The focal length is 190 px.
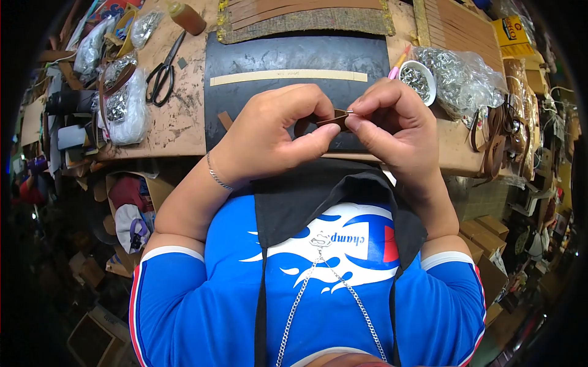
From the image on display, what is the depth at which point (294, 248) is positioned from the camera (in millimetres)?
178

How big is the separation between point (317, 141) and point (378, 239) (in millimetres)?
123

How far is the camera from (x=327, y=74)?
326 mm

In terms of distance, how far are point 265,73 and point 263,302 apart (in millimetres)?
371

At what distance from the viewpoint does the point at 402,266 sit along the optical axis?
15.7 centimetres

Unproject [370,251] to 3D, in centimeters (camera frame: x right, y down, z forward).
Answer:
(7.5, 7.3, 17.7)

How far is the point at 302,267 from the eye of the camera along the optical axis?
0.556ft

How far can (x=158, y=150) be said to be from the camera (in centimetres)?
37.9

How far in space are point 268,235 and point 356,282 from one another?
0.10 m

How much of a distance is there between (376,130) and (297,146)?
71 millimetres

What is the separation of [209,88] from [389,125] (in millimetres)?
349

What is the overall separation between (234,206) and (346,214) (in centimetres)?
12.9

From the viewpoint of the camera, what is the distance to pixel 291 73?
0.33 m

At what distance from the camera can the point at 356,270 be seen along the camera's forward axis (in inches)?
6.51

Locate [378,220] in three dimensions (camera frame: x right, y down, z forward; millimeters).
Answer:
(89, 44, 195)

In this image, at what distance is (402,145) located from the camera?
146mm

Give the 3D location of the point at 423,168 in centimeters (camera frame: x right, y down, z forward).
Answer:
(11.6, -1.2, 14.8)

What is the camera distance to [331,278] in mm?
166
